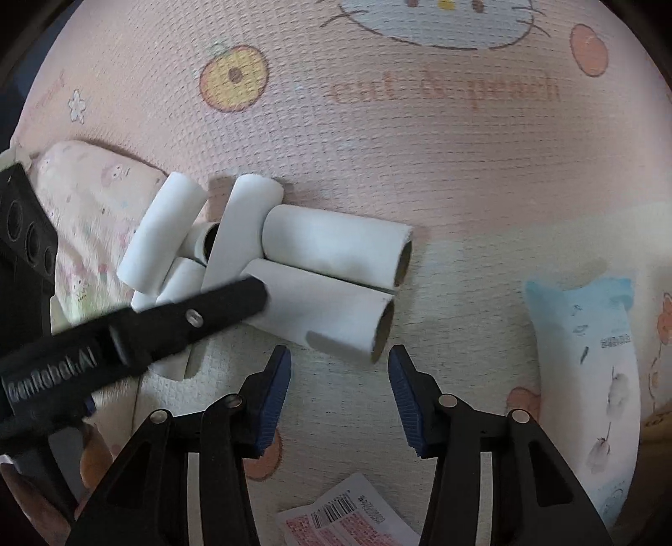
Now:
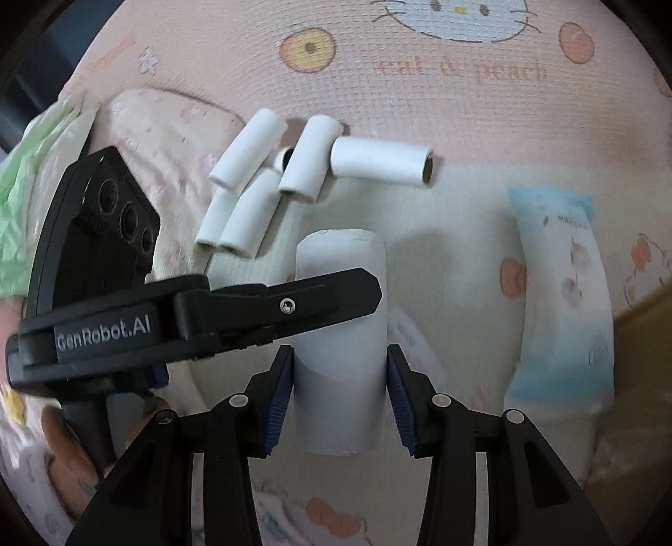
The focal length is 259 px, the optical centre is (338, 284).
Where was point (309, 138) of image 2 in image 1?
[235, 211]
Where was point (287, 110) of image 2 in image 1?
[214, 166]
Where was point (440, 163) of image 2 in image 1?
[424, 235]
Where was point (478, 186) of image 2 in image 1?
[478, 276]
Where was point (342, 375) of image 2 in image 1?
out of view
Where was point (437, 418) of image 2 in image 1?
on the gripper
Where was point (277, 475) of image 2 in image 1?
out of view
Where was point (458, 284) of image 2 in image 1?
hidden
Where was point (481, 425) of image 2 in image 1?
on the gripper
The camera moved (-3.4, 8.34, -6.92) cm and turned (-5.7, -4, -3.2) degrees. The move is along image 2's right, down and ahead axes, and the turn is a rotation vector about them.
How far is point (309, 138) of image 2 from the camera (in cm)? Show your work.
In image 1: (235, 211)
Lens distortion: too large to triangulate
Depth ≈ 25.3 cm
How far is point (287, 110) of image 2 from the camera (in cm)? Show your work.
In image 1: (214, 166)
Lens distortion: too large to triangulate
Depth ≈ 29.1 cm
